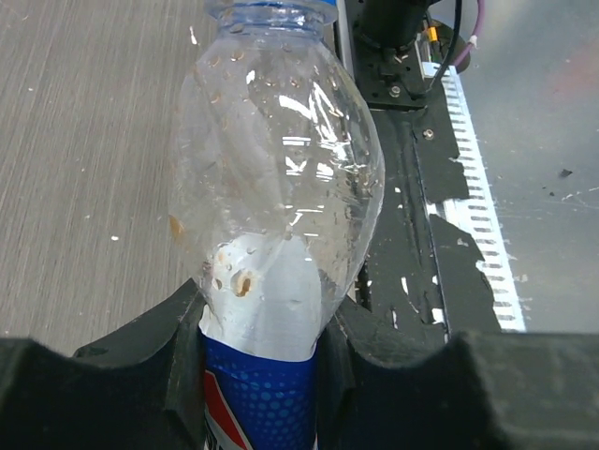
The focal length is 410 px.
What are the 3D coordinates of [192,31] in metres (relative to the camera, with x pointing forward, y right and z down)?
(0.416, -0.113, -0.203)

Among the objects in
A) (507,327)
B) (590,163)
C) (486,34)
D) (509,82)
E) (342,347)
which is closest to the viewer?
(342,347)

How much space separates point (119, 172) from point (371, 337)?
0.30 meters

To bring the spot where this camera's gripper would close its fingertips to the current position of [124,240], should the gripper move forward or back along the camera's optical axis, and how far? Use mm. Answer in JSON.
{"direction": "forward", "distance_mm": 157}

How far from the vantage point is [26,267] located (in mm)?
282

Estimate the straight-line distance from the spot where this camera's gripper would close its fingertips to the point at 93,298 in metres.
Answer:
0.19

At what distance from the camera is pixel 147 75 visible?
1.246 feet

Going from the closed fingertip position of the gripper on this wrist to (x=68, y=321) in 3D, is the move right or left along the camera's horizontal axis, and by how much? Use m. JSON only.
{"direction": "left", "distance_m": 0.148}

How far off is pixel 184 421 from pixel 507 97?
1.568 feet

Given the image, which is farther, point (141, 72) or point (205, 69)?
point (141, 72)

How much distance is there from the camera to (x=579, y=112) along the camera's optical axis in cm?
46.1

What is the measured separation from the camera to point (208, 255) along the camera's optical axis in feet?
0.29

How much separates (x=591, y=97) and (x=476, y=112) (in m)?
0.15

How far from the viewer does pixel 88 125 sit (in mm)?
344

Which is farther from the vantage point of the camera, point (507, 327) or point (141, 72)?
point (141, 72)

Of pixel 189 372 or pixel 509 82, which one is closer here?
pixel 189 372

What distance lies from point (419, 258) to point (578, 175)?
20.4 cm

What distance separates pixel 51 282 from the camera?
282 millimetres

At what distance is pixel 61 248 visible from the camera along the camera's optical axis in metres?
0.29

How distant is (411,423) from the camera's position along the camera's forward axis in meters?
0.05

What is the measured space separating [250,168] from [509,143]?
0.41 m

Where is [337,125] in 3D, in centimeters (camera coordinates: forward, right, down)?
(8.6, 0.8, -2.1)

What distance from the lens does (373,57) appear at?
1.405 ft

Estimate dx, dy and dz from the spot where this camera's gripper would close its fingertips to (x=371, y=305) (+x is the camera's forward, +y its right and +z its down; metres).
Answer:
(0.173, 0.070, 0.044)

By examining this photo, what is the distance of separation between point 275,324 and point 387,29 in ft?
1.33

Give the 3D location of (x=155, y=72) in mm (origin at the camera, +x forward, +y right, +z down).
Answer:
(383, -140, -148)

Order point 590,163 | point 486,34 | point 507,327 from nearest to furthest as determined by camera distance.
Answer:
point 507,327 < point 590,163 < point 486,34
